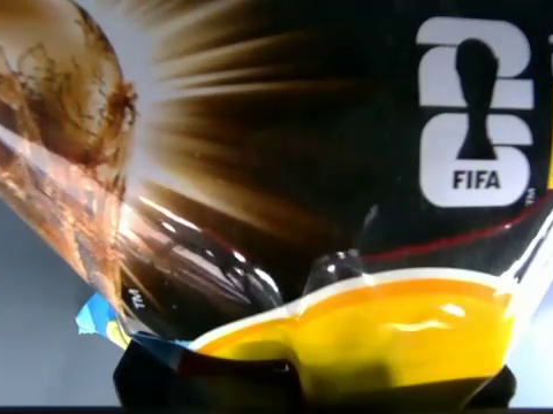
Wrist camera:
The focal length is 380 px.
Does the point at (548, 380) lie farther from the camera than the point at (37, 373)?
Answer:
yes
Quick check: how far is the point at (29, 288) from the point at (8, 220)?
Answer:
4 cm
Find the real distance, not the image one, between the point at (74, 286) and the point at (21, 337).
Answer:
3 cm
